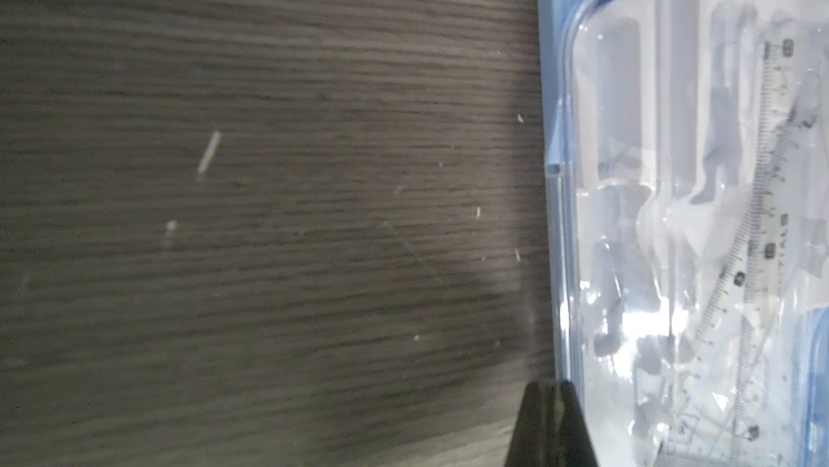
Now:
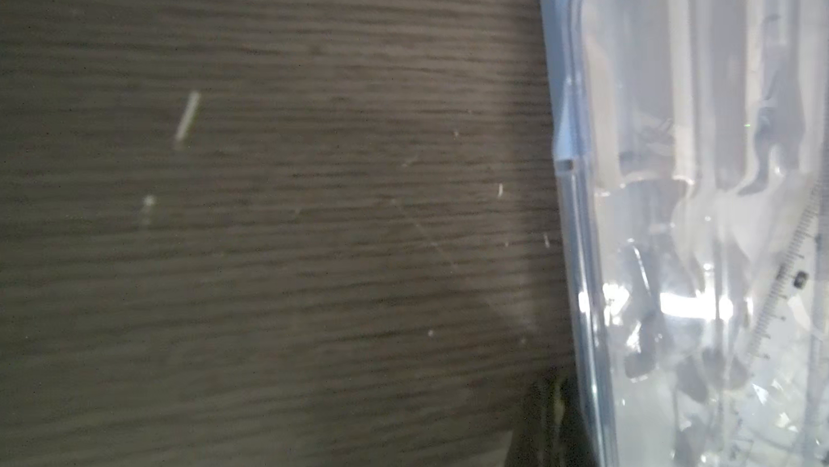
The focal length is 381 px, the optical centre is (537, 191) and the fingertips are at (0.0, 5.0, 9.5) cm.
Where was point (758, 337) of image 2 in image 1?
[704, 325]
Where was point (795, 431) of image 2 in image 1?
[729, 410]
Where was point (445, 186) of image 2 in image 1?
[430, 209]
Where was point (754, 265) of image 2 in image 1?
[701, 263]
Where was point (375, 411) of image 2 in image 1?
[366, 410]
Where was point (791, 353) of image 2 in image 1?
[732, 341]
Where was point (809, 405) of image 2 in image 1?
[738, 386]
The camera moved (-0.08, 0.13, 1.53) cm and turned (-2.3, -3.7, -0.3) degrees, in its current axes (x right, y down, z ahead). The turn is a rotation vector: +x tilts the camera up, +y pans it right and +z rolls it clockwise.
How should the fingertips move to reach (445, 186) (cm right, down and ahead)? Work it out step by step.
Match in image 1: (430, 209)
Lens distortion: small
Without the rotation = (430, 209) rotated by (2.3, 3.7, 0.3) degrees = (456, 193)
Shift in x = 456 − 445 = 11 px
Pixels from centre = 456 − 537 = -81 px
Depth = (focal length × move right − pixels from centre × move ahead) / shift = (381 × (-0.08) − (-81) × 1.53) / 11 = (-30.48 − (-123.93)) / 11 = 93.45 / 11 = 8.5 cm
Right of the camera = (x − centre x) × depth / focal length = (445 − 537) × 8.5 / 381 = -2.1 cm
Down from the camera = (y − centre y) × depth / focal length = (186 − 191) × 8.5 / 381 = -0.1 cm
From the fingertips = (right, down, depth) − fingertips = (-2.1, -0.1, 8.5) − (0.0, 5.0, 9.5) = (-2.1, -5.1, -1.0) cm
Between the fingers? no
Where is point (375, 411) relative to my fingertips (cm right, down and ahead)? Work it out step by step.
Match in image 1: (366, 410)
Lens distortion: small
Without the rotation = (366, 410) rotated by (2.3, 3.7, 0.3) degrees = (397, 384)
Shift in y = 384 − 411 = -27 px
Pixels from centre = 384 − 191 = 193 px
Depth = (focal length × move down − pixels from centre × move ahead) / shift = (381 × 0.13 − 193 × 1.53) / (-27) = (49.53 − 295.29) / (-27) = -245.76 / (-27) = 9.1 cm
Right of the camera ≈ -3.9 cm
Down from the camera ≈ 4.9 cm
From the fingertips = (right, down, depth) − fingertips = (-3.9, 4.9, 9.1) − (0.0, 5.0, 9.5) = (-3.9, -0.1, -0.4) cm
Between the fingers? maybe
